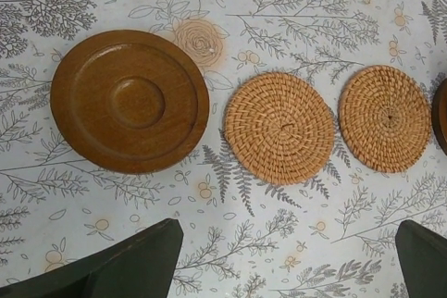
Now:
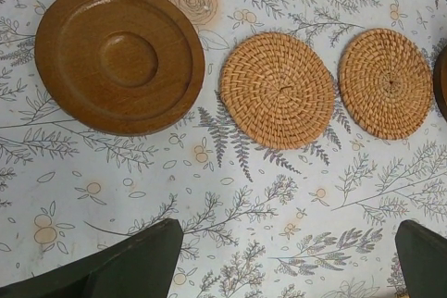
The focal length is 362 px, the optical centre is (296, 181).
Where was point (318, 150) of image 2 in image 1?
[318, 184]
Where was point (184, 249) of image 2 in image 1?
[187, 282]
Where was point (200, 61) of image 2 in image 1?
[205, 101]
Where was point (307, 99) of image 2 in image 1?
[308, 136]
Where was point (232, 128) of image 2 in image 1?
[235, 164]
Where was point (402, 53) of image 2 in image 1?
[400, 88]
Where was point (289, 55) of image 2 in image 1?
[290, 93]
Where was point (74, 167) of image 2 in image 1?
[84, 204]
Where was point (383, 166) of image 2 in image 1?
[382, 198]
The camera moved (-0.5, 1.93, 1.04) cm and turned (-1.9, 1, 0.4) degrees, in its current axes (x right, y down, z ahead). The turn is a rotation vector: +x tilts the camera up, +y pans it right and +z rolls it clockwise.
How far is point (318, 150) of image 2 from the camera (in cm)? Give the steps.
Same point in image 1: (318, 184)
Lens distortion: small
With the camera's turn undone = (318, 184) rotated by (1.9, -1, -0.4) degrees = (312, 172)
Shift in y = 172 - 150 = 22 px
Pixels from centre = 172 - 181 = -9 px
Depth = (focal length * move down - pixels from centre * move ahead) / shift = (362 * 1.93 - (-9) * 1.04) / 22 = (698.66 - (-9.36)) / 22 = 708.02 / 22 = 32.2 cm
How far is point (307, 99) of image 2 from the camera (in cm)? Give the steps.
Same point in image 1: (308, 136)
Lens distortion: small
With the camera's turn undone = (308, 136) rotated by (1.9, -1, -0.4) degrees = (301, 124)
Shift in y = 124 - 99 = 25 px
Pixels from centre = 124 - 181 = -57 px
Depth = (focal length * move down - pixels from centre * move ahead) / shift = (362 * 1.93 - (-57) * 1.04) / 25 = (698.66 - (-59.28)) / 25 = 757.94 / 25 = 30.3 cm
